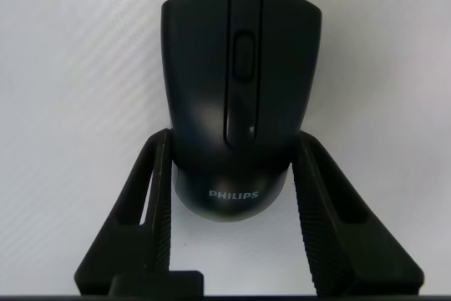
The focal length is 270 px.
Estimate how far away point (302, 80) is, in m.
0.097
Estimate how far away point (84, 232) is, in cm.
16.3
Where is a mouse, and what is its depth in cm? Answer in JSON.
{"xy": [238, 75], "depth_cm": 9.2}
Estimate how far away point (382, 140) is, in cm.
14.0
